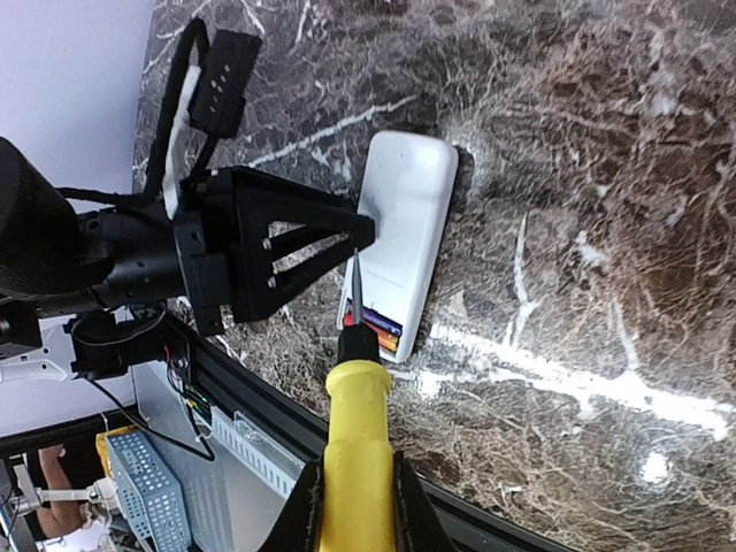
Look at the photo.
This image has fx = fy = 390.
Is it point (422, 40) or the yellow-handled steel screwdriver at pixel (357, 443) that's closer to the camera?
The yellow-handled steel screwdriver at pixel (357, 443), I think.
